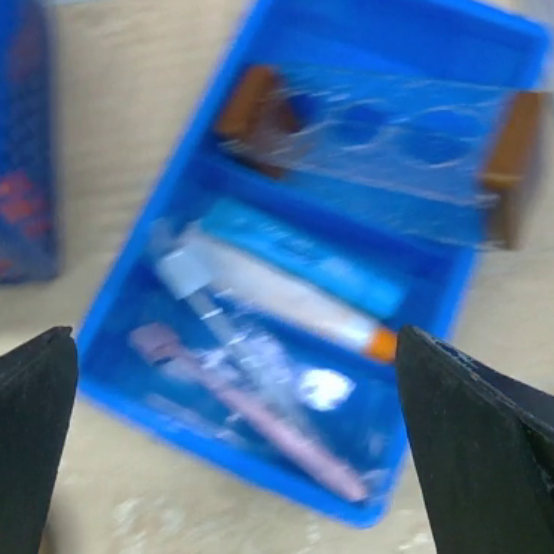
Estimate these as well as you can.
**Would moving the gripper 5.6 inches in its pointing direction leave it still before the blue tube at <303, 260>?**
yes

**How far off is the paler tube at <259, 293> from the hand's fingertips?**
9.4 inches

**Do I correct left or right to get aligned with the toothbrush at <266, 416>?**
right

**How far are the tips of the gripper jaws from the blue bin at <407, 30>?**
14.6 inches

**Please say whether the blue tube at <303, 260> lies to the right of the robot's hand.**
yes

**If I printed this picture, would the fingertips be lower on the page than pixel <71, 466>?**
no

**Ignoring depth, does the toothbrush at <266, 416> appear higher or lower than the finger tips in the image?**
lower

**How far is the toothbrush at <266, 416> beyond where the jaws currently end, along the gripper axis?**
3.0 inches

